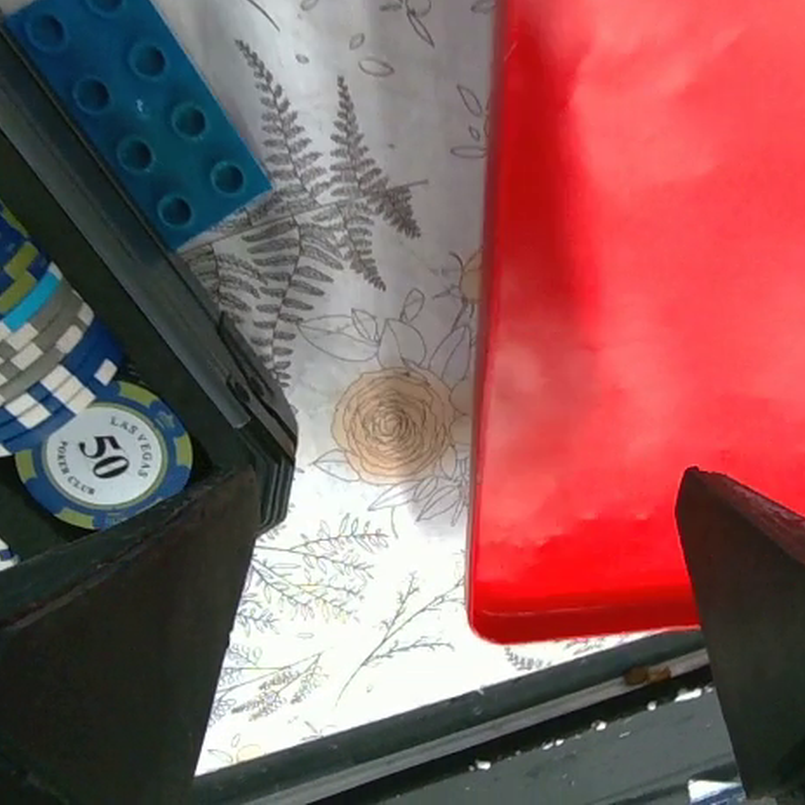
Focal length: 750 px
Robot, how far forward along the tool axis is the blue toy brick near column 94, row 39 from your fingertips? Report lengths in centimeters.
9.8 centimeters or so.

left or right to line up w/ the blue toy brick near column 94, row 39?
From what I can see, left.

